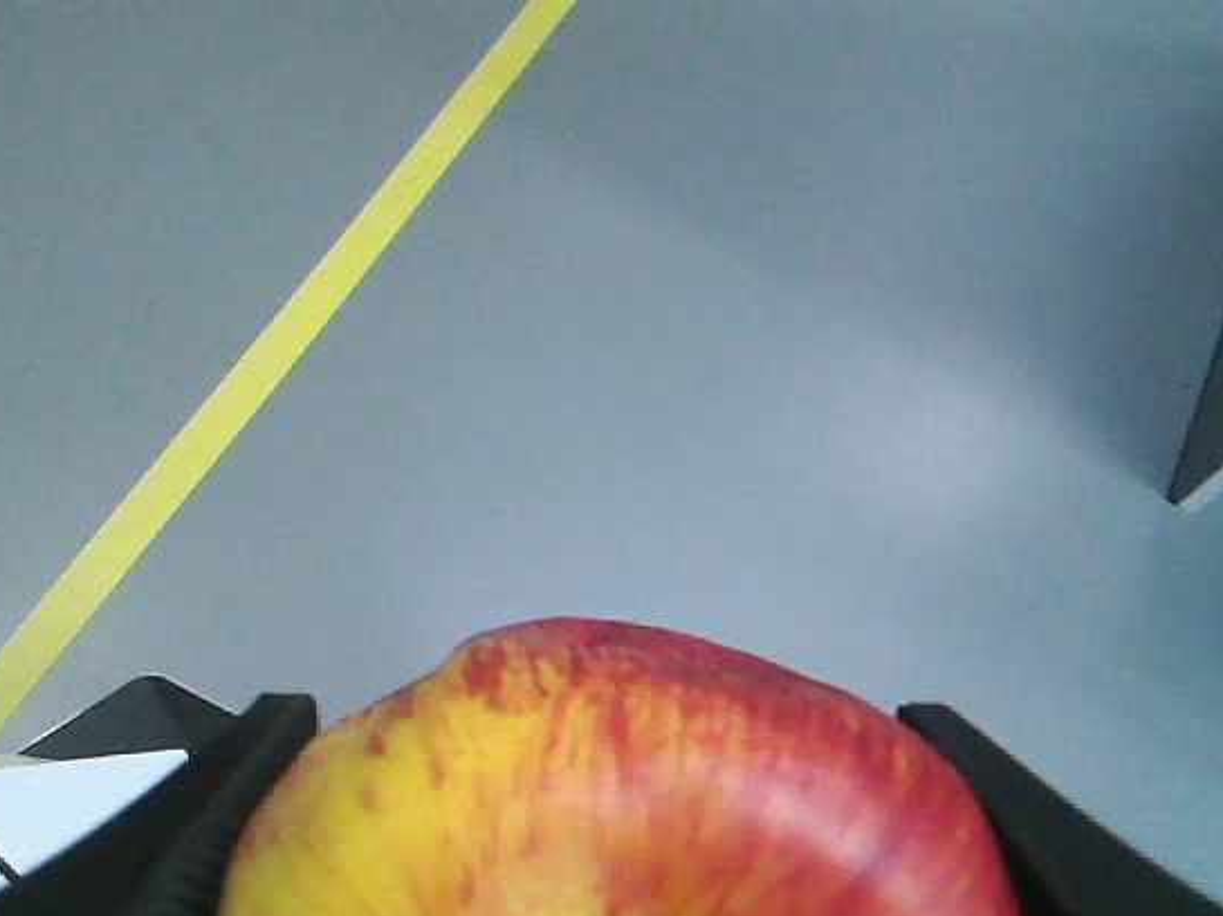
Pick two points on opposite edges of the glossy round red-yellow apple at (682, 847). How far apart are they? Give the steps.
True span ≈ 6.2 cm
Edge pixels: (238, 847), (997, 847)
Span in the image = 997 - 238 = 759 px
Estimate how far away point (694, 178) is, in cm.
144.7
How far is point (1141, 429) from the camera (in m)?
1.33
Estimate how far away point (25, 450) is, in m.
1.23
